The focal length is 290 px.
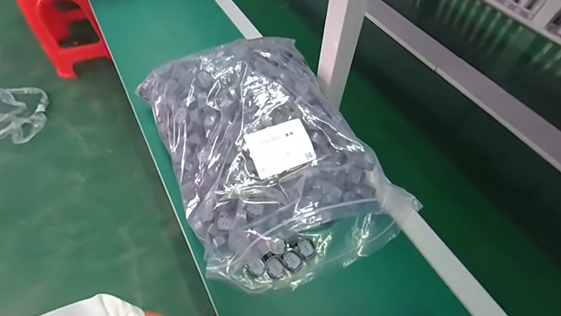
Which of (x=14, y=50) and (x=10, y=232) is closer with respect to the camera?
(x=10, y=232)

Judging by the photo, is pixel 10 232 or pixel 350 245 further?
pixel 10 232

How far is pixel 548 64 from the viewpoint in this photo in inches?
31.68

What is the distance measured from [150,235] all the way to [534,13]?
1.40 metres

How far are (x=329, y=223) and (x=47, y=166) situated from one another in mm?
1296

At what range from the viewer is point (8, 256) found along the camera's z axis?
3.474 ft

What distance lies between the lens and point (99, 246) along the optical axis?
109.9 centimetres

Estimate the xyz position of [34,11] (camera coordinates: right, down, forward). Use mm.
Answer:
(-1065, -636, 1294)

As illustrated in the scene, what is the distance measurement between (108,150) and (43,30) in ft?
2.31

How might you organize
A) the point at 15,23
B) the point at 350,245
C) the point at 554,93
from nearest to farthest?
the point at 350,245 → the point at 554,93 → the point at 15,23

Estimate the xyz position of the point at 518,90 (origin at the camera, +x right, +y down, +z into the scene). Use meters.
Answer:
(0.747, -0.210, 0.899)

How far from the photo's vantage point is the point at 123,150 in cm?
125.3

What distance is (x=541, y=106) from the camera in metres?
0.86

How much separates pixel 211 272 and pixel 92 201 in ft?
3.37

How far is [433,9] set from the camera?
104.1 centimetres

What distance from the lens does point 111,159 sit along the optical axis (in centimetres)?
123.6

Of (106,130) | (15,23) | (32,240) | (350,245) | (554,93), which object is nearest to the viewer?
(350,245)

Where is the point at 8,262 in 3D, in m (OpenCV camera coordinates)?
(-0.960, 0.371, 1.049)

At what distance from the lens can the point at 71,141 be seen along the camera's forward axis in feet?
4.25

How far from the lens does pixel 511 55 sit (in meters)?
0.88

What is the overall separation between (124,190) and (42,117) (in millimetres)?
630

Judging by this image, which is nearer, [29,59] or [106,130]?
[106,130]

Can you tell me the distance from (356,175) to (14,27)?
210.5 cm
